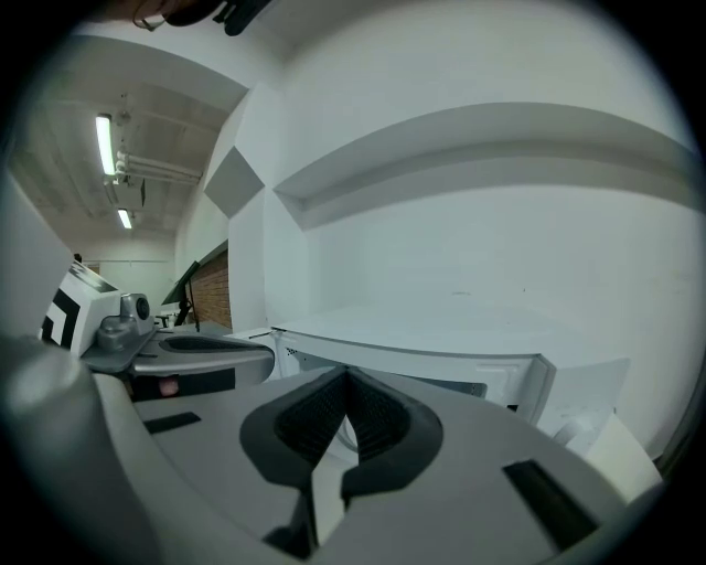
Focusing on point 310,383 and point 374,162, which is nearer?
point 310,383

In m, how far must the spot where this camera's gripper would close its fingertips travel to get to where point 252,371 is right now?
0.073

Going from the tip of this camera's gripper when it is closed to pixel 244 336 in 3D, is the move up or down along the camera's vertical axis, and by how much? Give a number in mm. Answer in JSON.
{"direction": "down", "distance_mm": 26}

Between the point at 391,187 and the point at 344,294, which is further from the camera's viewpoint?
the point at 344,294

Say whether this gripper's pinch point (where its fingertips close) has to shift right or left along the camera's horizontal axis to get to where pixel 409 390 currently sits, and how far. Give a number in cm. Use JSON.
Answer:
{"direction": "right", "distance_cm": 3.6}

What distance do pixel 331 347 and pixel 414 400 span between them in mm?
150

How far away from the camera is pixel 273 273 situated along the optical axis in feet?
1.859

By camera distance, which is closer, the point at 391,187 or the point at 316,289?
the point at 391,187

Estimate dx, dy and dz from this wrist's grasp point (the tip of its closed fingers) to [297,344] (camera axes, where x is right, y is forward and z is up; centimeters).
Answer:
(-7.7, 12.7, -4.1)

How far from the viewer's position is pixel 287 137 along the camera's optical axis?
1.721 ft

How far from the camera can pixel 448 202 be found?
1.327ft

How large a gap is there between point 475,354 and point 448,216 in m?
0.407

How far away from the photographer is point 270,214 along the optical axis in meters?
0.565

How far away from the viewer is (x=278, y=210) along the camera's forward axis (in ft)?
1.947

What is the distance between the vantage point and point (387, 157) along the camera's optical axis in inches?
17.67

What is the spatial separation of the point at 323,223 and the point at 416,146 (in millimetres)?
420

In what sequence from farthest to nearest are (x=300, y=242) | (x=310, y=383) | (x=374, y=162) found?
(x=300, y=242) → (x=374, y=162) → (x=310, y=383)

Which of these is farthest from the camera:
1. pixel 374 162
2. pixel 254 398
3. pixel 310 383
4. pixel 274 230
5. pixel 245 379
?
pixel 274 230

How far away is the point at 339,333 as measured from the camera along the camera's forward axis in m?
0.217

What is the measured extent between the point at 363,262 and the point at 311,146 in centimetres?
43.0

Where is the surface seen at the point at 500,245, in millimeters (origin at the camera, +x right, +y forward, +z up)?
(378, 342, 93)

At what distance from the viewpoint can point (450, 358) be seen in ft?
0.439

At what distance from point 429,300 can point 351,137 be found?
1.671ft

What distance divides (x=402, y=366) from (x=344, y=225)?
1.708 feet

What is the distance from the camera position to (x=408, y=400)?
0.065 meters

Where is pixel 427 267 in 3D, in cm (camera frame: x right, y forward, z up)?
(20.8, 44.6, 4.0)

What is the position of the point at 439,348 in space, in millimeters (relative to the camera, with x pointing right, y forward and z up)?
(83, 145, -64)
